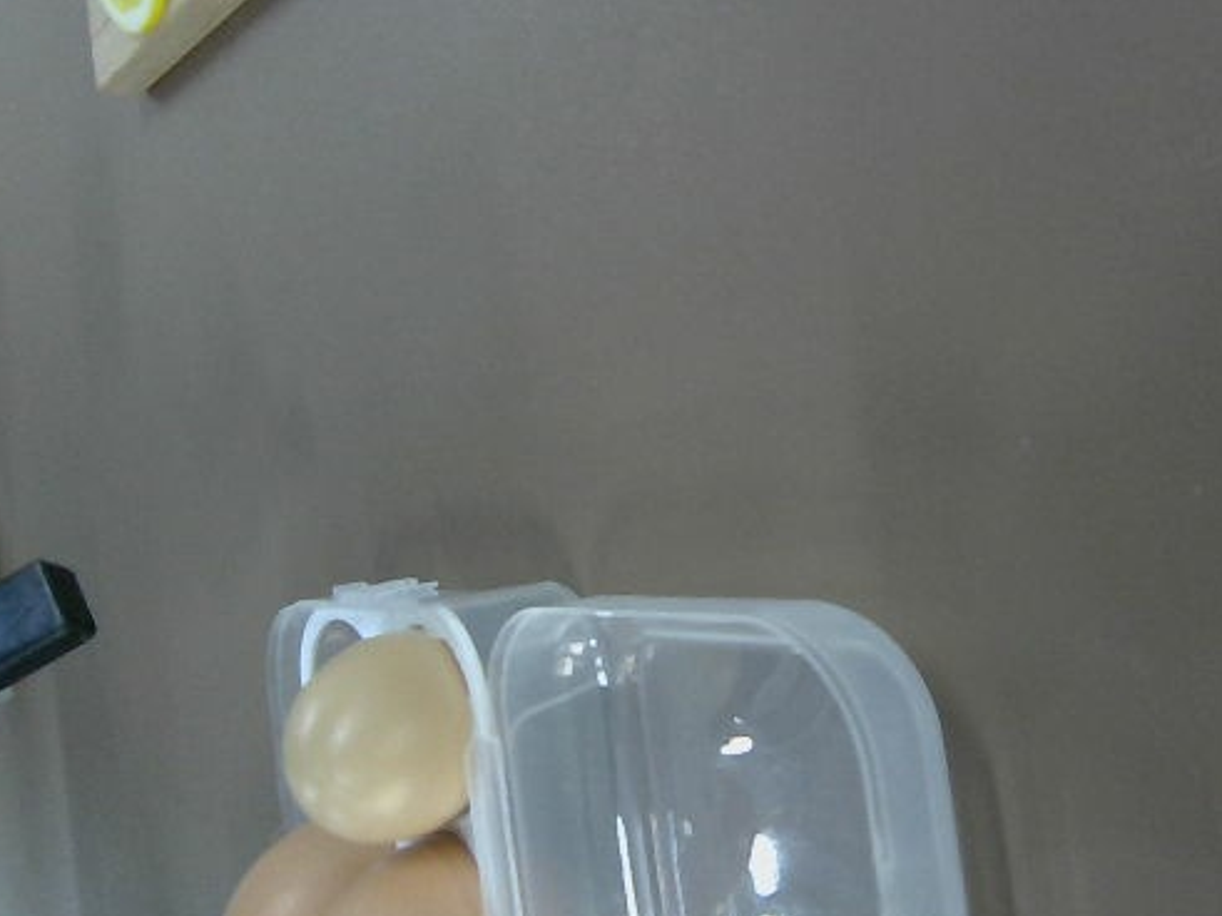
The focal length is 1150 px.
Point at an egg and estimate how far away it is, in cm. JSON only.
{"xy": [377, 725], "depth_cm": 23.0}
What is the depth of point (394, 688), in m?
0.234
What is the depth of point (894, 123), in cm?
19.5
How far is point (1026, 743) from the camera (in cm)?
18.4
